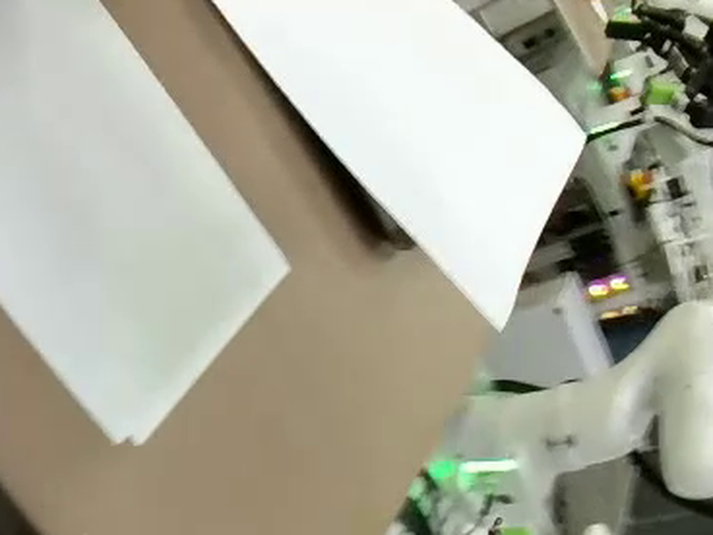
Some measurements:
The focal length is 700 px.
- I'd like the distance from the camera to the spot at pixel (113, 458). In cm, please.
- 39cm
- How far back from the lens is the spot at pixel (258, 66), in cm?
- 63cm
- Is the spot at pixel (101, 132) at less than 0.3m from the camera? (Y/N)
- N
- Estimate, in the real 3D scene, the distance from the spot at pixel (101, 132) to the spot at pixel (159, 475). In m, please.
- 0.24m
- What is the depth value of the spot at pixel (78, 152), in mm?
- 440mm
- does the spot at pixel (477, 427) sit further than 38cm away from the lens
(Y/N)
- Y
